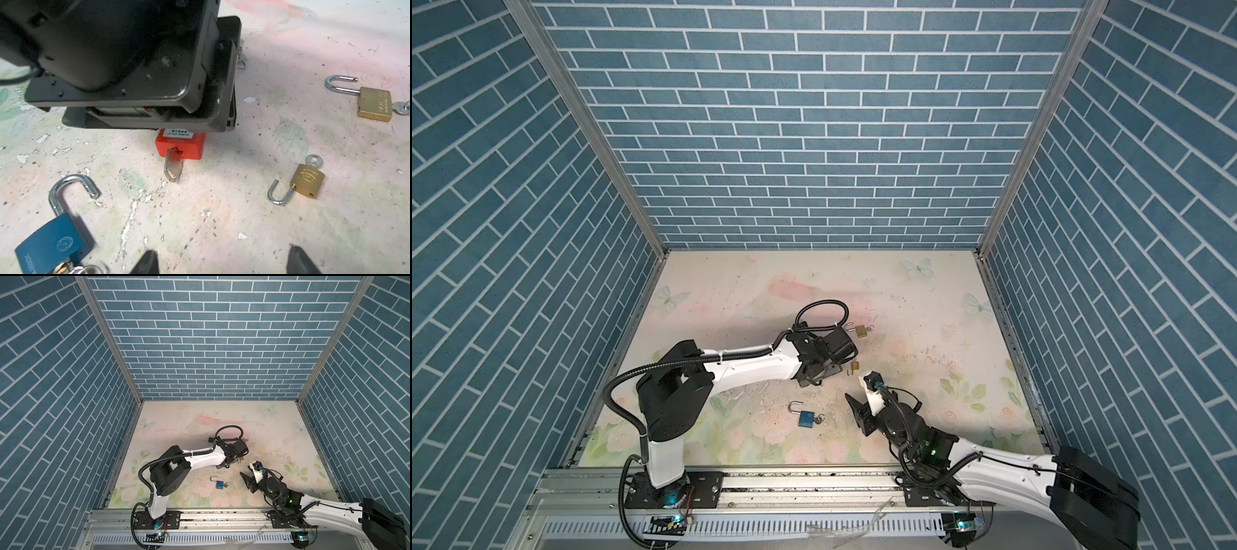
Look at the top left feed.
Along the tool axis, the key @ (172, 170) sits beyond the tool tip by 4.3 inches.
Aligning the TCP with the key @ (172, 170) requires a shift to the left.
